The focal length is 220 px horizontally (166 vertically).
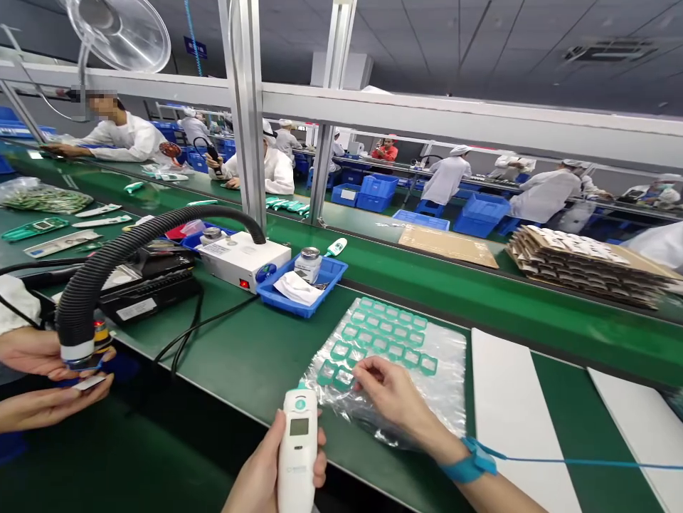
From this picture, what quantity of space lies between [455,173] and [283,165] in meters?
2.759

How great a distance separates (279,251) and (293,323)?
0.705 ft

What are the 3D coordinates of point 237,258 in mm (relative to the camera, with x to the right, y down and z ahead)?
(-224, 7, 471)

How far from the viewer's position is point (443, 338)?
17.79 inches

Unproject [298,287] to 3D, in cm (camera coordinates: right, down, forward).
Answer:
(-10.2, 9.7, 52.0)

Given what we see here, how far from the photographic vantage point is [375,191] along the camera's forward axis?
311.9 cm

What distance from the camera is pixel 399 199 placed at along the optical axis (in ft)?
13.550

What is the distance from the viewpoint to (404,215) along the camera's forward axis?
1.868 m

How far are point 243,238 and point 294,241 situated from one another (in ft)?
1.901

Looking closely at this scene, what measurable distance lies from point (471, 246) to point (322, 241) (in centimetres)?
64.0

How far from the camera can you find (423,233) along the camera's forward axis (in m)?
0.990

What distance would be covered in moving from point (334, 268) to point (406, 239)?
420mm

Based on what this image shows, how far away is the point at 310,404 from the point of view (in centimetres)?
29.4

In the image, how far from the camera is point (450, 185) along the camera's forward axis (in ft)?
10.302

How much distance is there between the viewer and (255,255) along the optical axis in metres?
0.487

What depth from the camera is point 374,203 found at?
10.885 feet

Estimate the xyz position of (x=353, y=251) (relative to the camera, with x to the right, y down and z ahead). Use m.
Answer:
(0.040, -0.024, 0.744)
